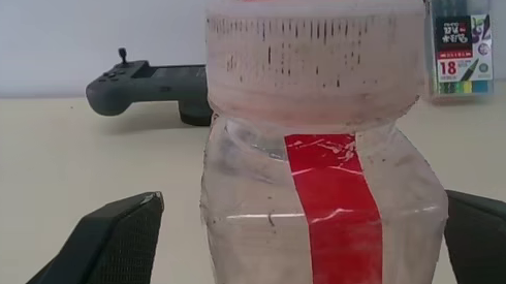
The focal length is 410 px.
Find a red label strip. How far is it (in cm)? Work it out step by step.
Location: (341, 209)
Endpoints: (313, 277), (381, 269)
Span in pixels = √((381 - 313)² + (277 - 269)²) = 68 px
True span ≈ 1.2 cm
Distance from the camera = focal length · true span / span in pixels = 410 · 1.2 / 68 = 7.2 cm
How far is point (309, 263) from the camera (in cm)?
6.9
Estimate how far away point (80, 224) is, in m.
0.076
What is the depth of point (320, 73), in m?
0.065
